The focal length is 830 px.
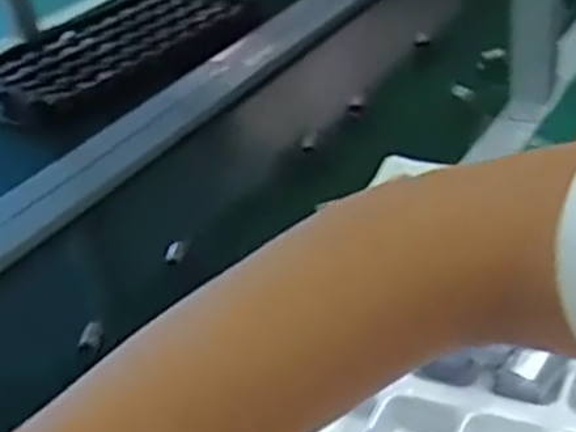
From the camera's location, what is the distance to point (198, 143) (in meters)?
1.315

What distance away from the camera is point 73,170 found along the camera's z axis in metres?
0.911

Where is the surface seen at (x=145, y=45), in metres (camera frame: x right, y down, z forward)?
(-0.176, -0.211, 1.079)

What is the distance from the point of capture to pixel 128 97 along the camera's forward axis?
104.0cm

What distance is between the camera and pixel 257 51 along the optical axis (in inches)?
41.46

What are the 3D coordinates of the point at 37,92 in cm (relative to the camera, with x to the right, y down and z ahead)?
(-28.4, -13.8, 98.2)

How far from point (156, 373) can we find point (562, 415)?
202 mm

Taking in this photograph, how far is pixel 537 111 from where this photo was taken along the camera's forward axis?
784 mm

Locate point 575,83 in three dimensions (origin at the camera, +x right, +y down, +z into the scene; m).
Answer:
(0.272, -0.124, 0.785)

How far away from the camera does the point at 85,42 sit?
1.101 metres

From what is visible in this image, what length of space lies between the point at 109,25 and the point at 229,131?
28.9cm

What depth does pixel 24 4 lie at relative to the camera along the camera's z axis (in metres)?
1.155

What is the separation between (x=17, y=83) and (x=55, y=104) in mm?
72

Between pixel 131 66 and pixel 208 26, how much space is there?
0.443 ft

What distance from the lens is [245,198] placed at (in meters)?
1.411

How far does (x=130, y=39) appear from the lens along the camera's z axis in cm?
109.8
